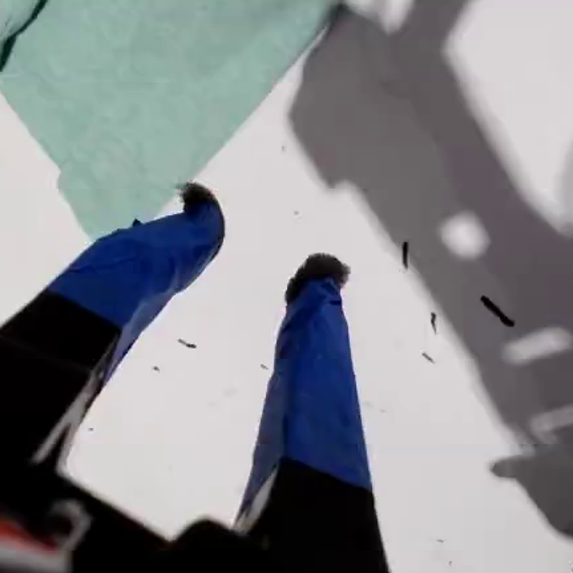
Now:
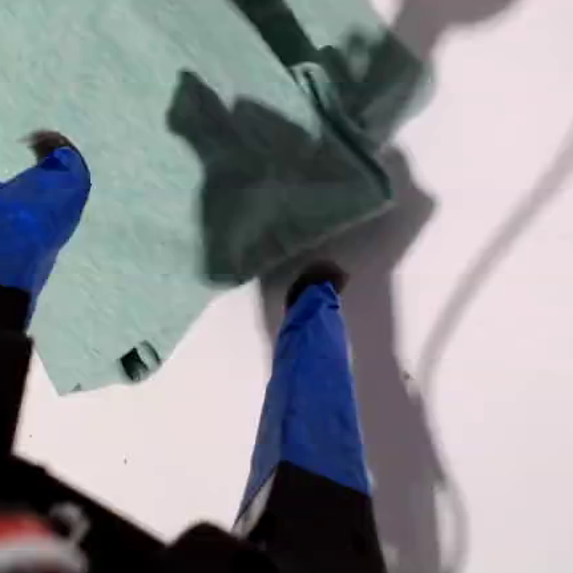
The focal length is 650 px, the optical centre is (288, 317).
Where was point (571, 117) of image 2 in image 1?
out of view
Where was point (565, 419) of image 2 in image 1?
out of view
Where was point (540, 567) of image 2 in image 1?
out of view
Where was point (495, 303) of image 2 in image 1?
out of view
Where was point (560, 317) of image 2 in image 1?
out of view
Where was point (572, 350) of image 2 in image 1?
out of view
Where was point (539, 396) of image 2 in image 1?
out of view
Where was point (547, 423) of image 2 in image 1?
out of view
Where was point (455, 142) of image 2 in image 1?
out of view
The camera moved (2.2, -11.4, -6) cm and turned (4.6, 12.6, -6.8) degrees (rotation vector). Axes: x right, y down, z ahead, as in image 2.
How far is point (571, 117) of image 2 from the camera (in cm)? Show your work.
Same point in image 1: out of view, so can't triangulate
Estimated depth ≈ 19.2 cm
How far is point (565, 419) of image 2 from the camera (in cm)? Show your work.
Same point in image 1: out of view, so can't triangulate
Estimated depth ≈ 22.1 cm
